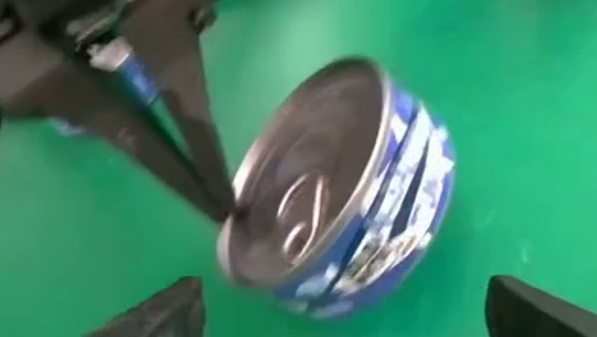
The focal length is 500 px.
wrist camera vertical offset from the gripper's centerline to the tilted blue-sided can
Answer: In the tool frame, the up-or-down offset from the tool line to the tilted blue-sided can is 0.01 m up.
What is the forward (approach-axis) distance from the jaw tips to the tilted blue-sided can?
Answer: The tilted blue-sided can lies ahead of the gripper tips, along the gripper axis, by 0.04 m.
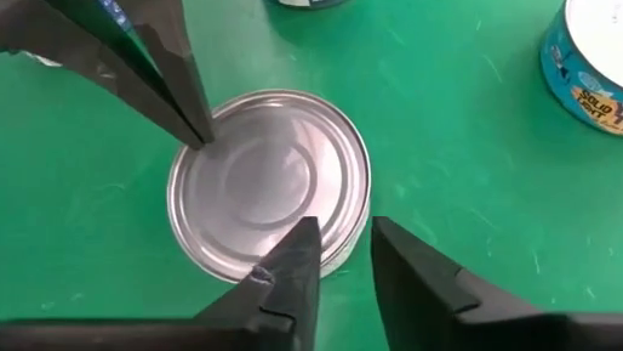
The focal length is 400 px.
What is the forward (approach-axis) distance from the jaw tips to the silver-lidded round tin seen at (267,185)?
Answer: The silver-lidded round tin lies ahead of the gripper tips, along the gripper axis, by 0.05 m.
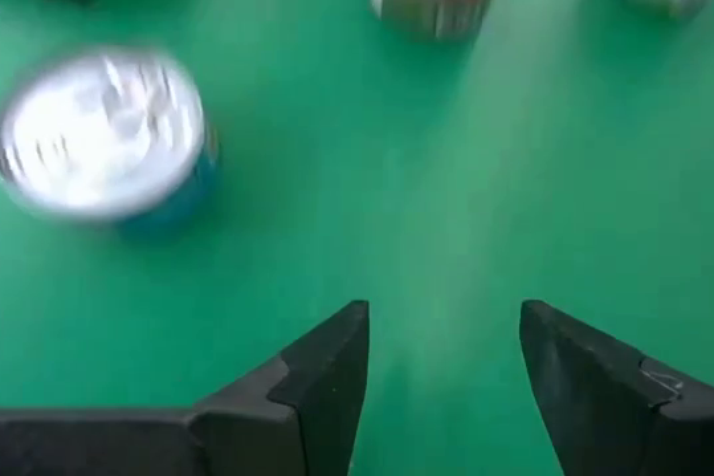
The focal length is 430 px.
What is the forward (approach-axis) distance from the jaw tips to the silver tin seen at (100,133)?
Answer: The silver tin lies ahead of the gripper tips, along the gripper axis, by 0.09 m.
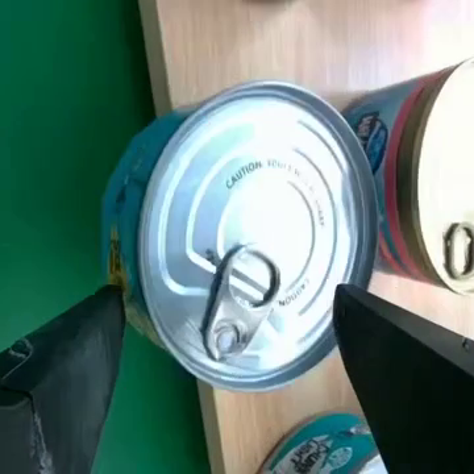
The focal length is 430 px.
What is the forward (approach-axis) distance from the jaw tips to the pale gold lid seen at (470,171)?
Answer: The pale gold lid seen at (470,171) lies ahead of the gripper tips, along the gripper axis, by 0.06 m.
